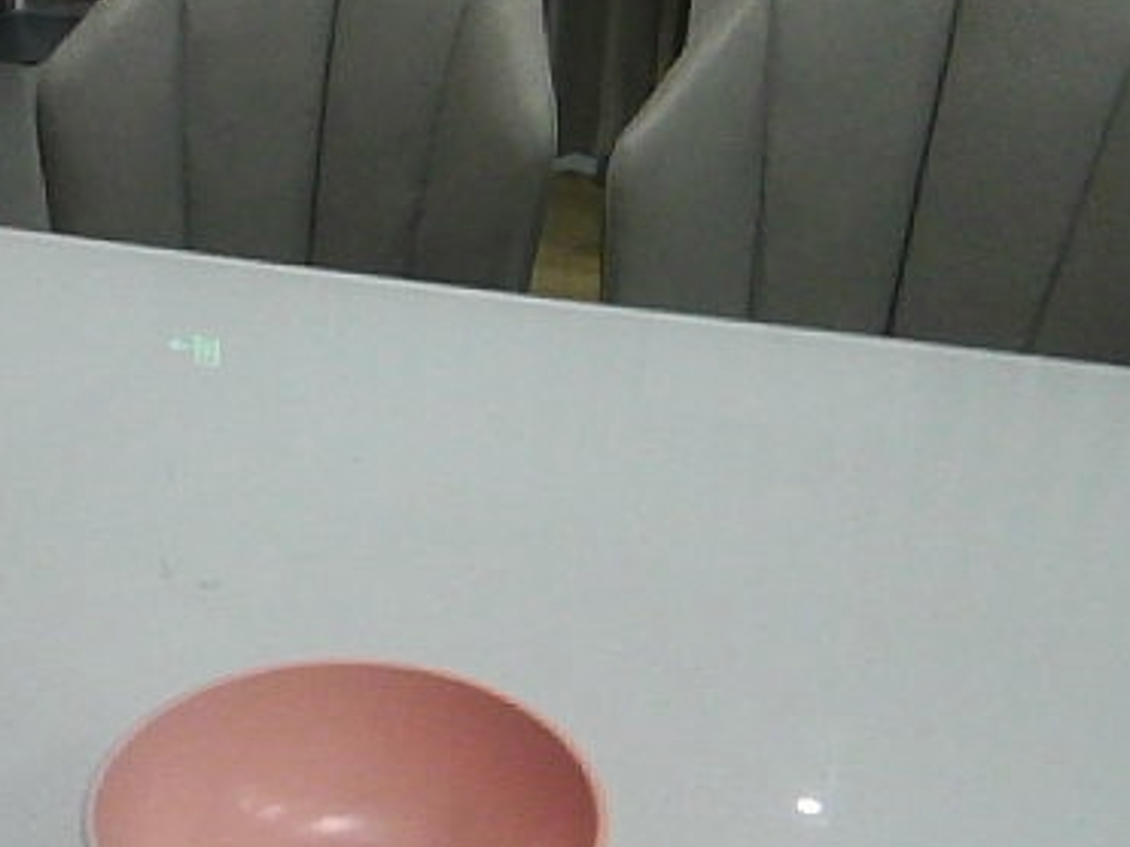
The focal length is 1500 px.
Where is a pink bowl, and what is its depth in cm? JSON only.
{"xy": [373, 802], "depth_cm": 44.5}
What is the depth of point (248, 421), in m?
0.739
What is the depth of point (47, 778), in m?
0.488
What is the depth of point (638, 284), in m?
1.176
